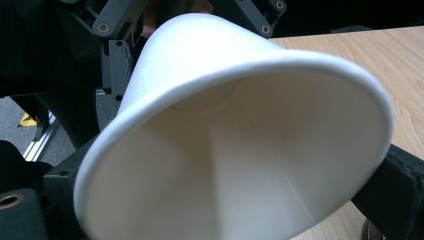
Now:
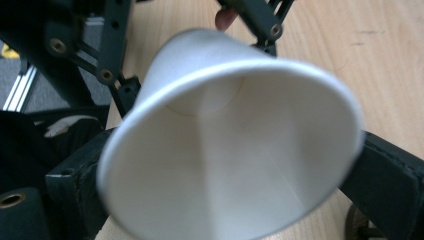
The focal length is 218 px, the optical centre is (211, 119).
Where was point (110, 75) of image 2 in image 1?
moved
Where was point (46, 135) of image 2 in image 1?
hidden
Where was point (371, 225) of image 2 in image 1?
[385, 239]
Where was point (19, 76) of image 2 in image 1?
[32, 142]
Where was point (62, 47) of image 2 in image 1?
moved
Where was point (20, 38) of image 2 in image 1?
[57, 98]
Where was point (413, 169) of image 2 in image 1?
on the gripper
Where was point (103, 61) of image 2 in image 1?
moved
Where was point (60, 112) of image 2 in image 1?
hidden
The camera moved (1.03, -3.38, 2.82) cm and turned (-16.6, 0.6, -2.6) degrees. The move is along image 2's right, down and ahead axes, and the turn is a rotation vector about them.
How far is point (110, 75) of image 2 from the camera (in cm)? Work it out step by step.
Same point in image 1: it moved, so can't triangulate
Depth by eye ≈ 11.1 cm
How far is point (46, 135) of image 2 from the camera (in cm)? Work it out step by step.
Same point in image 1: hidden, so can't triangulate
Depth by eye ≈ 32.5 cm
